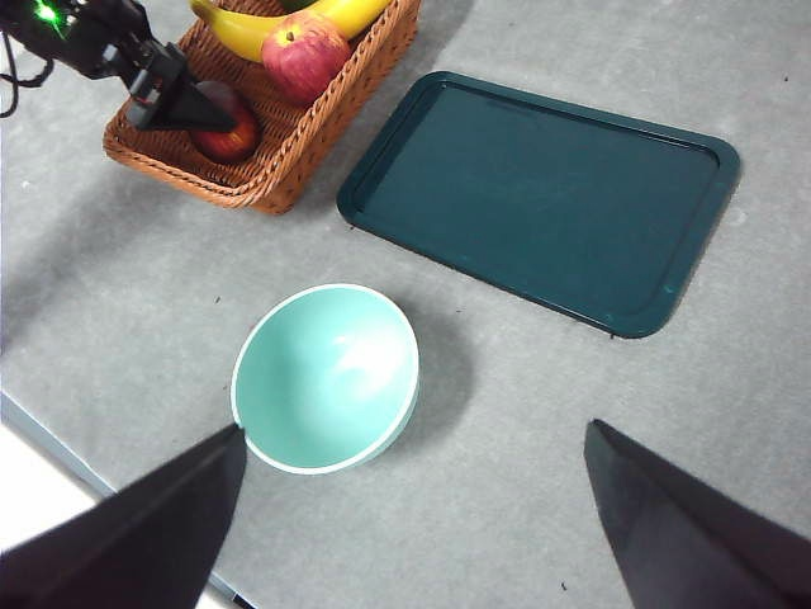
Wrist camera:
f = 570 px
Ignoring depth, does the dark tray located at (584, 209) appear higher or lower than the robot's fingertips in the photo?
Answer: Higher.
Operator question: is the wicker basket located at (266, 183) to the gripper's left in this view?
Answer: Yes.
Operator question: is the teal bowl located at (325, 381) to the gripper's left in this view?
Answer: Yes.
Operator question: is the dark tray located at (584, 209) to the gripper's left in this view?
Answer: No.
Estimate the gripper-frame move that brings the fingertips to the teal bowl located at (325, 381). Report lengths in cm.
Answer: 6.4 centimeters left / 12.5 centimeters down / 25.1 centimeters forward.
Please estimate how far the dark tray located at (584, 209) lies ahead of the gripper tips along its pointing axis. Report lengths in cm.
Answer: Around 29.9 centimeters.
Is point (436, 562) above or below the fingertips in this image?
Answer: Below.
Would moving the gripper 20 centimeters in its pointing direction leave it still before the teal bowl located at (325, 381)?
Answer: Yes.
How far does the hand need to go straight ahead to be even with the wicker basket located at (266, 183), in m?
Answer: Around 0.318 meters.
